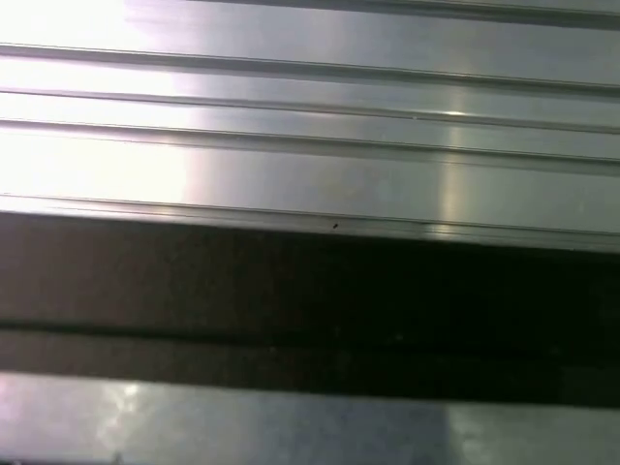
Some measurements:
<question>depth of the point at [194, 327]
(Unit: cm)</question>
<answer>19.5</answer>
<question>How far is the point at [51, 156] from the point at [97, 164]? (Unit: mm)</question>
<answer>24</answer>
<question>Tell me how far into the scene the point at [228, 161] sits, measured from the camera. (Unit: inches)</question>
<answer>7.9</answer>
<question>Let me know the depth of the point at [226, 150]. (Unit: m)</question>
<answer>0.201</answer>
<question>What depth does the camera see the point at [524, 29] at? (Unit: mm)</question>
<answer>204</answer>
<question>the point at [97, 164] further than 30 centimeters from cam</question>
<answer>Nope.</answer>
